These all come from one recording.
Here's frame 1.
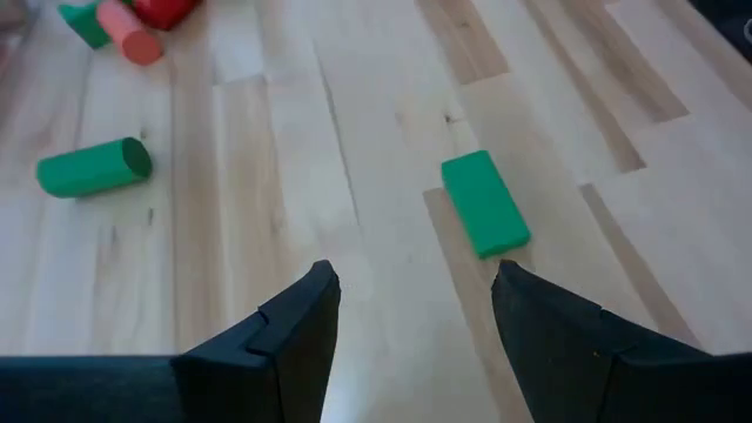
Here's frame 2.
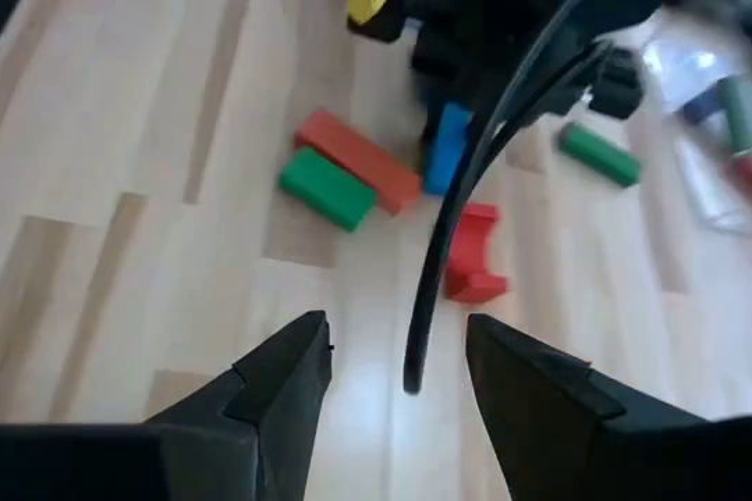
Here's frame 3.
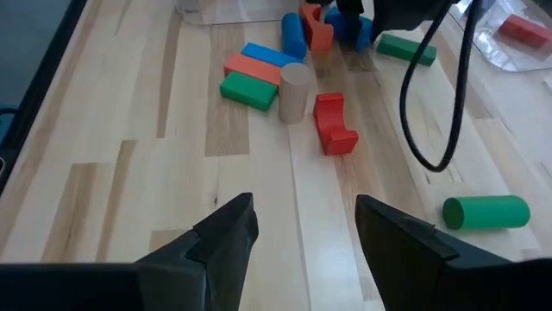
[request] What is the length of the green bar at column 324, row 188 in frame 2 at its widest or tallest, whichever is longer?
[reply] 6.0 centimetres
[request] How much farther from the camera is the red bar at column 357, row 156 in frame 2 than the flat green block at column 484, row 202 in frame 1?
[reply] 9.1 centimetres
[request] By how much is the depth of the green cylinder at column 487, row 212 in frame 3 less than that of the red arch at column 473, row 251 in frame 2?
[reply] 6.4 centimetres
